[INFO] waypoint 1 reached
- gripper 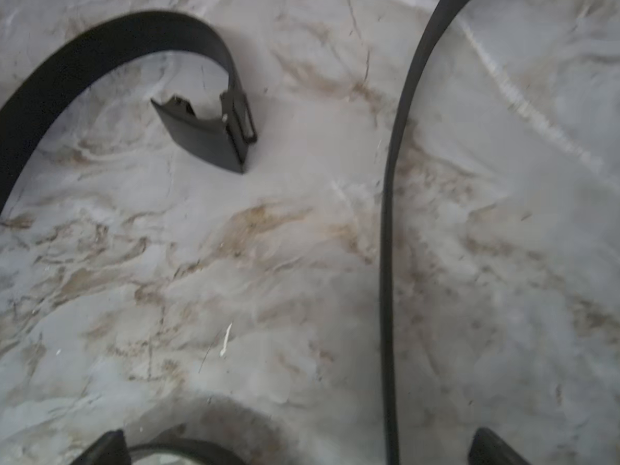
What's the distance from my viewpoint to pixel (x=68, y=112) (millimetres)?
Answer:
About 300 millimetres.
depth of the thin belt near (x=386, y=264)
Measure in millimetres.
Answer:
About 209 millimetres.
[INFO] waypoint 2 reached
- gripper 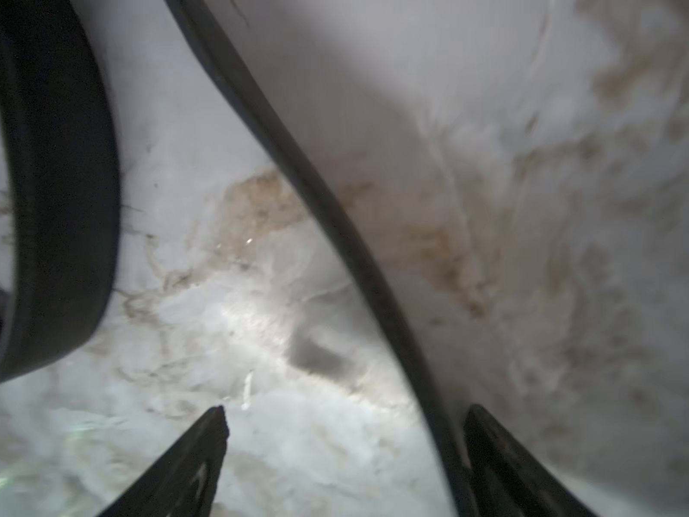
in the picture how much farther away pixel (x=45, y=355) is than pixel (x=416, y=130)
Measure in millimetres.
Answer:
About 37 millimetres.
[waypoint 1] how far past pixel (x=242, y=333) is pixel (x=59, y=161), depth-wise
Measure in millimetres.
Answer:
About 74 millimetres.
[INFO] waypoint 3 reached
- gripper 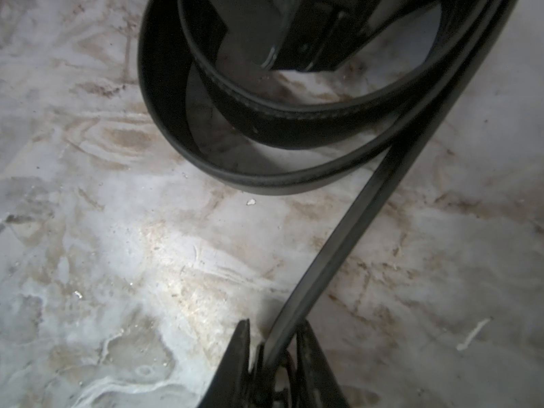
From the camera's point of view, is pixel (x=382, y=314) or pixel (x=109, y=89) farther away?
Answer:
Pixel (x=109, y=89).
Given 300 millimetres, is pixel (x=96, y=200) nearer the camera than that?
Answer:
Yes.
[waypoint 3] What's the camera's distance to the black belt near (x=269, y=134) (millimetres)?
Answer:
About 100 millimetres.
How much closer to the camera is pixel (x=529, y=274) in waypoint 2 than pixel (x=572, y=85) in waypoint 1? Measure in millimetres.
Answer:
159 millimetres.
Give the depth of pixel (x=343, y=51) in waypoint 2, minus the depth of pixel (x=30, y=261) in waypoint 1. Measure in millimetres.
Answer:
-158 millimetres.
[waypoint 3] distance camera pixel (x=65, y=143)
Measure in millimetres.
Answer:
About 127 millimetres.
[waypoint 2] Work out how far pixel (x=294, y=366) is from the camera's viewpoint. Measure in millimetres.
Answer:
About 114 millimetres.
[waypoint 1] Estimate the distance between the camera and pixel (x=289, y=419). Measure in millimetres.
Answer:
About 184 millimetres.
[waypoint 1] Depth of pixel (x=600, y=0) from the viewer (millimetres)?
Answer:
About 269 millimetres.
